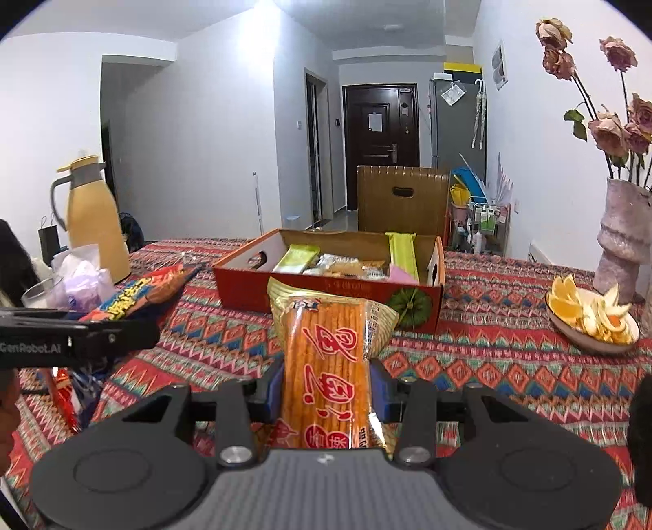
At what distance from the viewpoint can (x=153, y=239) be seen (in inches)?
143.74

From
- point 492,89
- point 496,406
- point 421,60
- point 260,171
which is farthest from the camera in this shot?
point 421,60

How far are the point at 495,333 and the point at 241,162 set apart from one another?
9.931ft

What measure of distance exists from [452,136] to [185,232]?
3.213 metres

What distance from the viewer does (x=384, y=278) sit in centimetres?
51.7

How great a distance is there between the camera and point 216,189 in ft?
9.938

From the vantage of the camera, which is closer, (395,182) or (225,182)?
(395,182)

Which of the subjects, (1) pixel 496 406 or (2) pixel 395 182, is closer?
(1) pixel 496 406

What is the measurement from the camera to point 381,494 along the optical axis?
0.045m

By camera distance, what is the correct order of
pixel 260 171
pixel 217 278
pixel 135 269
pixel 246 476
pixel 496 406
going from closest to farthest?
1. pixel 246 476
2. pixel 496 406
3. pixel 217 278
4. pixel 135 269
5. pixel 260 171

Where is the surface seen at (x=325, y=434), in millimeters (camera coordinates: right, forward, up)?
(-1, 110, -54)

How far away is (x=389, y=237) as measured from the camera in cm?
53.7

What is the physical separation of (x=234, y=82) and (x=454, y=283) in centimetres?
309.4

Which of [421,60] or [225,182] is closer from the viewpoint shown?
[225,182]

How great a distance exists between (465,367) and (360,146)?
480.7 centimetres

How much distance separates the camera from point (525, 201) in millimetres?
1394

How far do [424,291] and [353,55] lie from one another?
15.801ft

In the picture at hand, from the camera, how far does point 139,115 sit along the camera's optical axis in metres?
2.885

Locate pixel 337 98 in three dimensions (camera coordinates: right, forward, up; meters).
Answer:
(0.152, 4.006, 3.051)

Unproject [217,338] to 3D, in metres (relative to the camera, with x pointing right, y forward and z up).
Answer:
(-0.147, 0.386, -0.060)

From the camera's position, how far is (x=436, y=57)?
3.303 meters

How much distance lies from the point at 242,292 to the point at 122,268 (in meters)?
0.412

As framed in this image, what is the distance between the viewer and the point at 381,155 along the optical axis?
4406 millimetres
